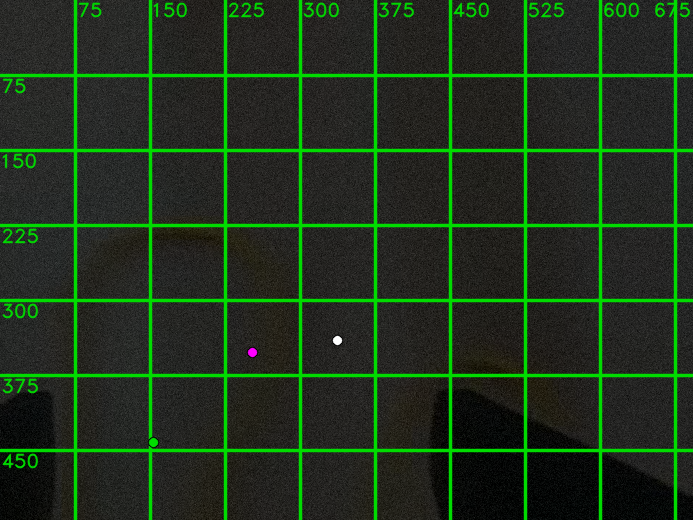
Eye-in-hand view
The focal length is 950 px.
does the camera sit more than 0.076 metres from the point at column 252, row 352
yes
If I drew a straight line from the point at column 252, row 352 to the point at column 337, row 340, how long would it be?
Just about 0.016 metres.
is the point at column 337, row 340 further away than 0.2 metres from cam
no
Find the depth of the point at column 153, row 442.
Somewhere near 0.159 metres.
